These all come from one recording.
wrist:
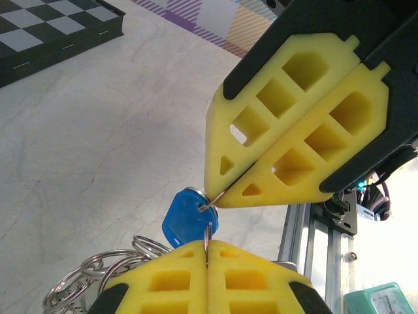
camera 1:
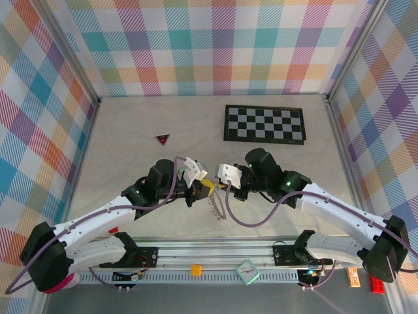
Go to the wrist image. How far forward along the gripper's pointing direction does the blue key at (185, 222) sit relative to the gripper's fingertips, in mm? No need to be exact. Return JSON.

{"value_mm": 19}

